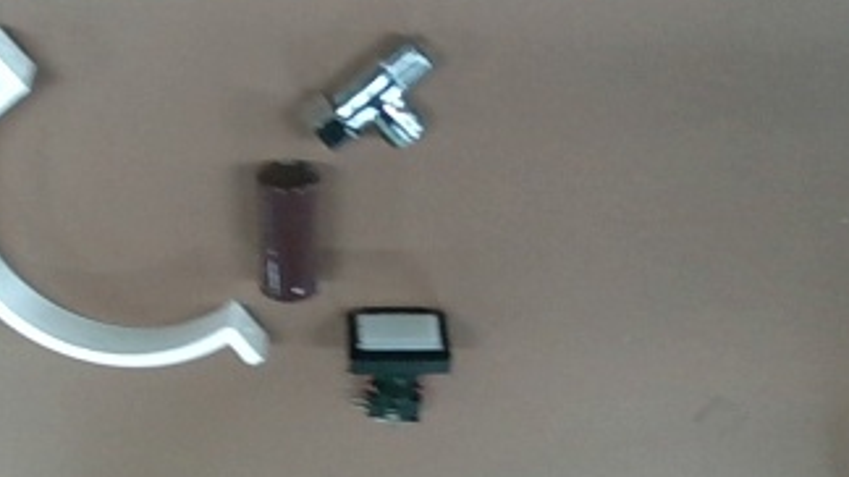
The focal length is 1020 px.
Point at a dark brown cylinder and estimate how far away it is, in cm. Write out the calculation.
Location: (289, 184)
Edges: (288, 161), (288, 300)
Size in the image = 300 - 161 = 139 px
Physical size ≈ 6.5 cm
Depth = focal length * physical size / size in the image = 1020 * 6.5 / 139 = 47.7 cm
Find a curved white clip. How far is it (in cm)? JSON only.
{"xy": [22, 307], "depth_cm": 49.0}
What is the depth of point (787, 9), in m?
0.449
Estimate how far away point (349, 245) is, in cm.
49.6
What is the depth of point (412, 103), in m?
0.464
